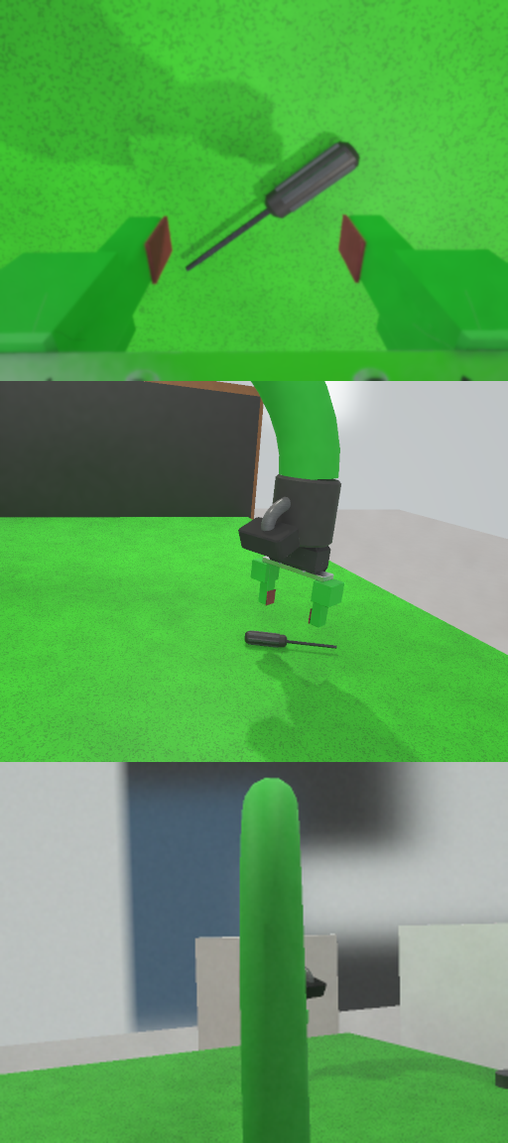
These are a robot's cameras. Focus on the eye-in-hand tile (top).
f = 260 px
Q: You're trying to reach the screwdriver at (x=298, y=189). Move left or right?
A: Right.
